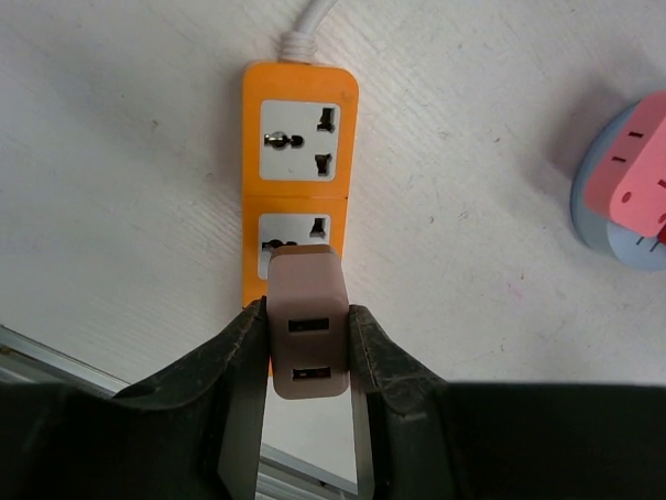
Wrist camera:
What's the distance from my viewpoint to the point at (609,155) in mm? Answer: 213
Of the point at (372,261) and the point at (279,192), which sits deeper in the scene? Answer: point at (372,261)
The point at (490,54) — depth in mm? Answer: 219
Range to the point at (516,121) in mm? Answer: 237
